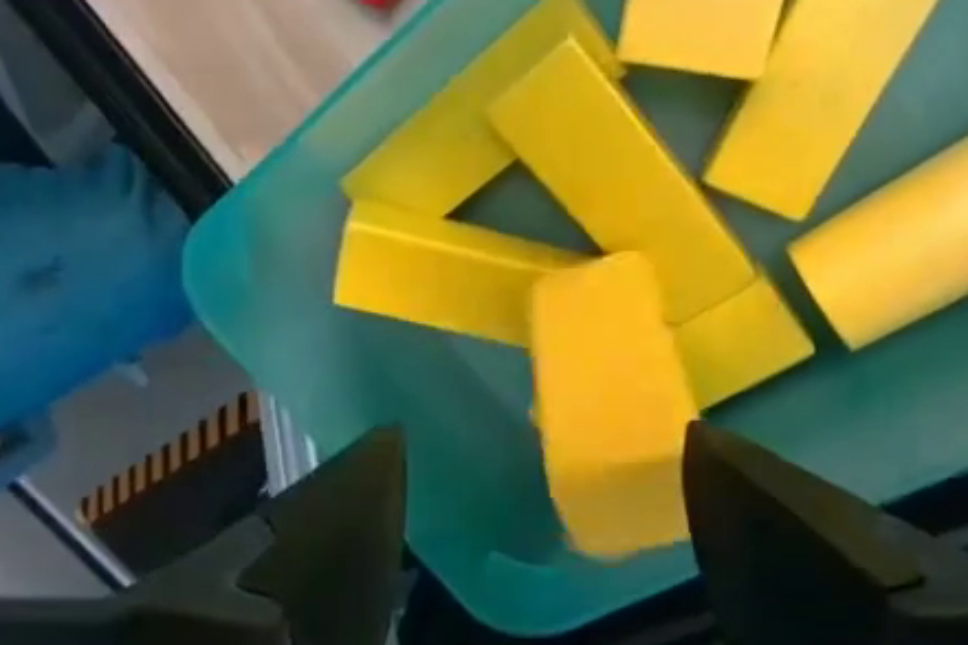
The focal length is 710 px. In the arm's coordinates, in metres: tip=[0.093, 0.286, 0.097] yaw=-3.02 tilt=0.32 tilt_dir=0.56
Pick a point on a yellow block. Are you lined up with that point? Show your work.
Yellow block: pixel (606, 410)
Going straight down, the gripper lands at: (596, 316)
Gap right in the image: about 0.006 m
Gap up in the image: about -0.010 m
Image right, in the arm's axes = (cos(yaw), sin(yaw)) = (cos(-3.02), sin(-3.02)) = (-0.993, -0.121)
Image up, in the arm's axes = (-sin(yaw), cos(yaw)) = (0.121, -0.993)
Move = gap right * image right + gap up * image up = 0.006 * (-0.993, -0.121) + (-0.010) * (0.121, -0.993) = (-0.007, 0.009) m
New position = tip + move = (0.093, 0.286) + (-0.007, 0.009) = (0.086, 0.295) m
Length of the move = sqrt((-0.007)^2 + 0.009^2) = 0.011 m
Lined up (within 0.02 m)? 0.011 < 0.02, so yes
